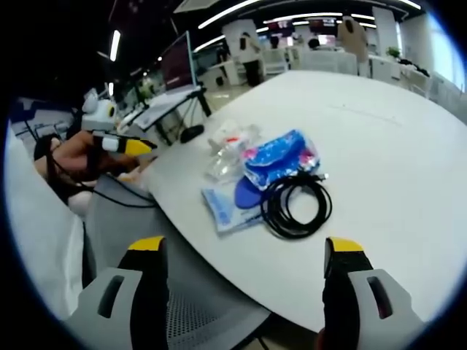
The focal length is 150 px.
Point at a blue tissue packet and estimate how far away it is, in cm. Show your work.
Pixel: (279, 158)
Edge pixels: (244, 172), (314, 146)
Size in the image = sqrt((314 - 244)^2 + (172 - 146)^2) = 75 px
Real size: about 13.8 cm
Distance = focal length * real size / size in the image = 150 * 13.8 / 75 = 27.6 cm
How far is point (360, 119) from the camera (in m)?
0.344
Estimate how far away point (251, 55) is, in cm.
264.1
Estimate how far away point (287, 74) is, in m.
0.903
